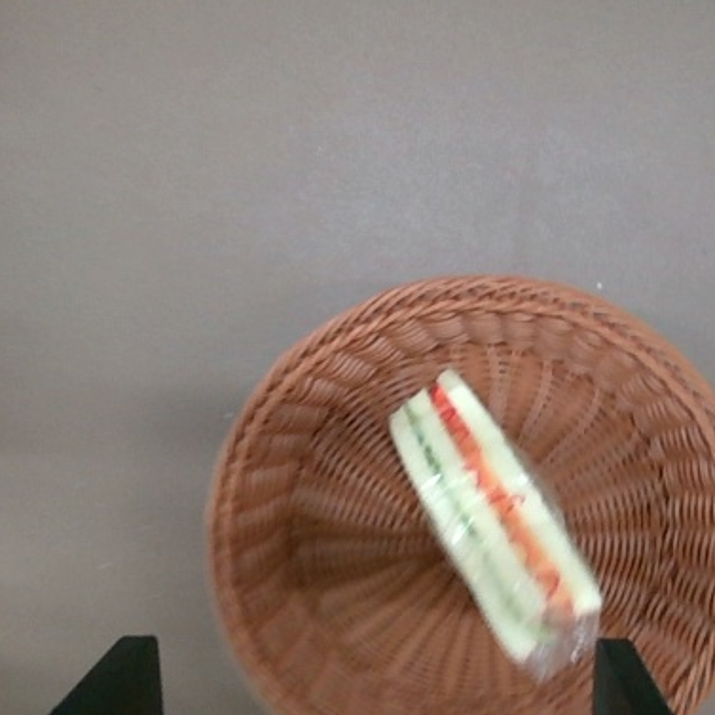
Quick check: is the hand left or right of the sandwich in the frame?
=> Left
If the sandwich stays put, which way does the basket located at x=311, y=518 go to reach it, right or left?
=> Right
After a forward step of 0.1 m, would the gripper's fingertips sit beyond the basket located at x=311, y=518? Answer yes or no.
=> No
